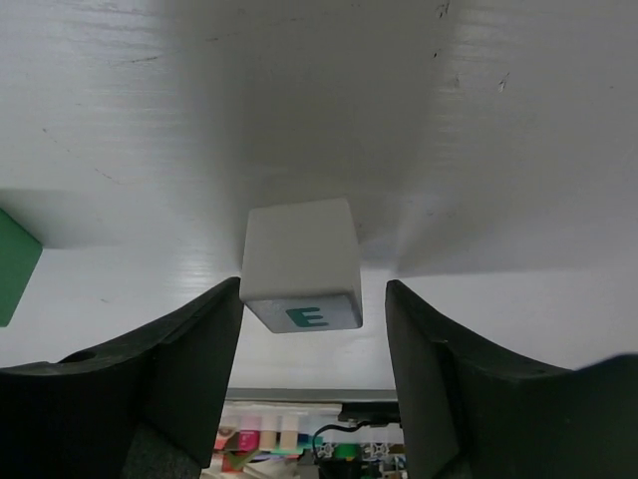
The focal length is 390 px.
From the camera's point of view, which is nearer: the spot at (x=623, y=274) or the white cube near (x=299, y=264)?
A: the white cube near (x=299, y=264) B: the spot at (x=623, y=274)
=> A
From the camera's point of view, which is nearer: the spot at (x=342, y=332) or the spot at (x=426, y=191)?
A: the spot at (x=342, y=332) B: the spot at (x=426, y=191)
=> B
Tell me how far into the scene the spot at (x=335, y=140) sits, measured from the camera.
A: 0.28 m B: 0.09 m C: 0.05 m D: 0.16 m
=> B
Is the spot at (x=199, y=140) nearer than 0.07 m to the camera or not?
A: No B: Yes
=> A
